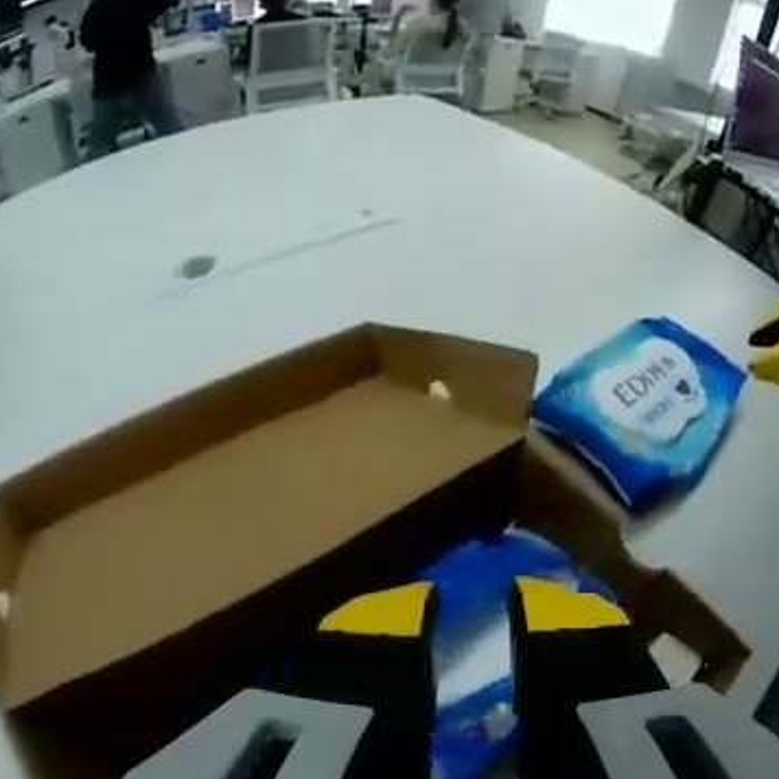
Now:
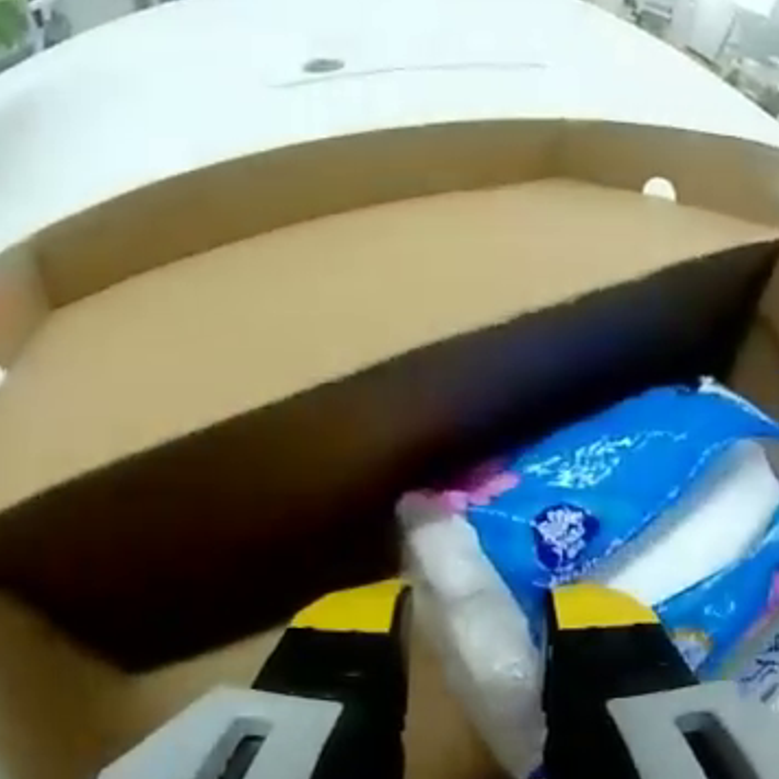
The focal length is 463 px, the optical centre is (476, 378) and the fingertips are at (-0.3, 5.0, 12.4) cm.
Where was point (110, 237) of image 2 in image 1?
[59, 485]
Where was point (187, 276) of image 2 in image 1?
[118, 511]
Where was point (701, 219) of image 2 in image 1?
[465, 424]
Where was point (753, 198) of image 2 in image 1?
[501, 399]
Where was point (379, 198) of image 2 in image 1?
[237, 428]
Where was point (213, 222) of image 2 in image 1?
[128, 465]
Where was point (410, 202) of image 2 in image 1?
[264, 425]
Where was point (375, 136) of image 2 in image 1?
[228, 380]
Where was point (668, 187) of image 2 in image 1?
[444, 389]
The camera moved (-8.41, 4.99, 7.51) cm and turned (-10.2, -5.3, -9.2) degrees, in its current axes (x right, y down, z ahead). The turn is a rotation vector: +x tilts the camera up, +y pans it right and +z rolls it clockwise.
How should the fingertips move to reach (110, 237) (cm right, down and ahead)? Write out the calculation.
Match in image 1: (59, 485)
Lens distortion: too large to triangulate
Depth by eye ≈ 15.2 cm
Right of the camera ≈ -16.5 cm
Down from the camera ≈ -6.4 cm
From the fingertips = (right, down, depth) − fingertips = (-16.5, -6.4, 15.2) − (-0.3, 5.0, 12.4) = (-16.2, -11.4, 2.8) cm
Between the fingers? no
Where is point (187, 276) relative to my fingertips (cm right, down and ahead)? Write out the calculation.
Match in image 1: (118, 511)
Lens distortion: too large to triangulate
Depth by eye ≈ 14.9 cm
Right of the camera ≈ -11.1 cm
Down from the camera ≈ -3.9 cm
From the fingertips = (right, down, depth) − fingertips = (-11.1, -3.9, 14.9) − (-0.3, 5.0, 12.4) = (-10.8, -8.9, 2.5) cm
Between the fingers? no
